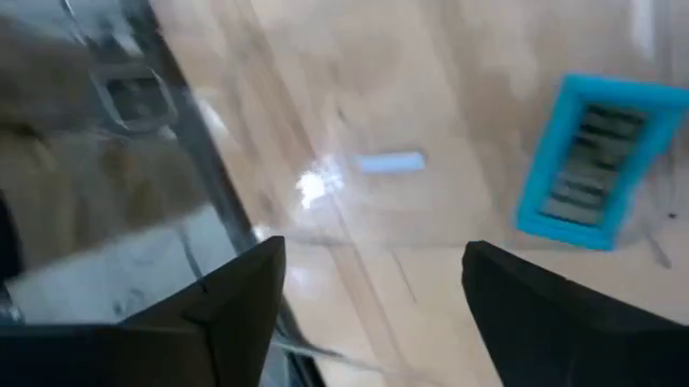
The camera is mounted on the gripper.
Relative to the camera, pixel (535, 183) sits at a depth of 16 cm.
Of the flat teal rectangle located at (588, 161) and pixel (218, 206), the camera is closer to the flat teal rectangle located at (588, 161).
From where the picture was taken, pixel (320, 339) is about 28 cm away.
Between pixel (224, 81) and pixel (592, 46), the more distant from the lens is pixel (224, 81).
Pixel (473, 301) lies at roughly 10 cm from the camera.
